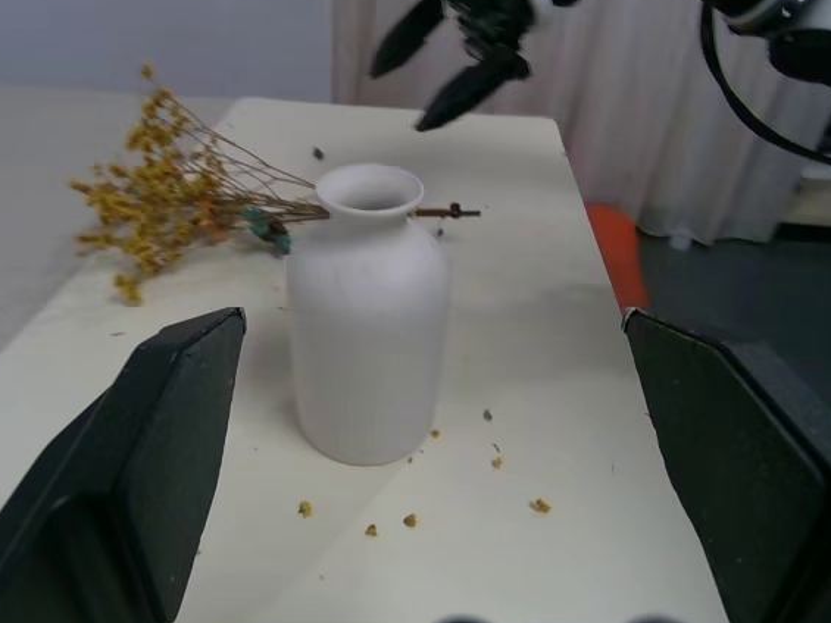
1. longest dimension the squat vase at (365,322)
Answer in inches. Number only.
5.6
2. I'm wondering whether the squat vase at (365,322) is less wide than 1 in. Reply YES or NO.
NO.
